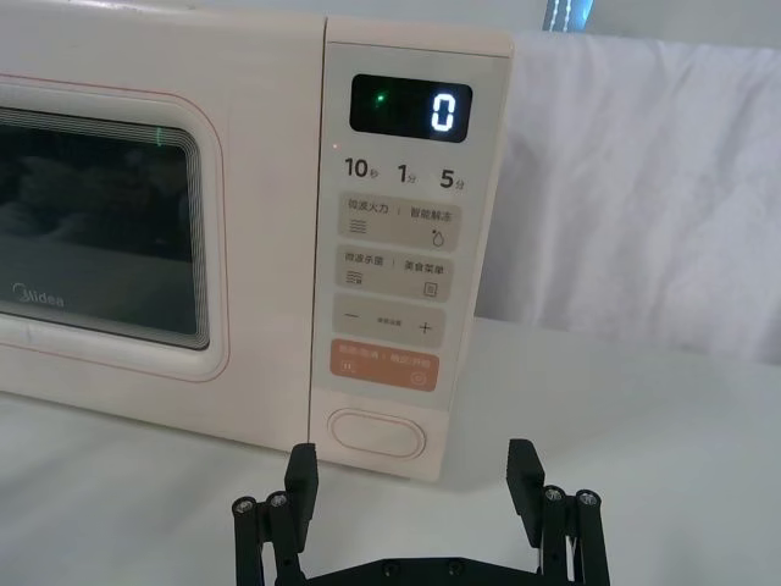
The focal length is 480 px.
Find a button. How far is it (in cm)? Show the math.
Pixel: (376, 432)
Edges: (327, 422), (424, 445)
Size in the image = √((424 - 327)² + (445 - 422)²) = 100 px
True size ≈ 5.8 cm
Distance = focal length · true size / size in the image = 480 · 5.8 / 100 = 27.8 cm
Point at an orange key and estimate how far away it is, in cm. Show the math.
Pixel: (381, 364)
Edges: (331, 355), (437, 374)
Size in the image = √((437 - 331)² + (374 - 355)²) = 108 px
True size ≈ 5.9 cm
Distance = focal length · true size / size in the image = 480 · 5.9 / 108 = 26.2 cm
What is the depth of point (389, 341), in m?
0.256
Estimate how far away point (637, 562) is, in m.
0.270
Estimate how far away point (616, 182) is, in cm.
54.9
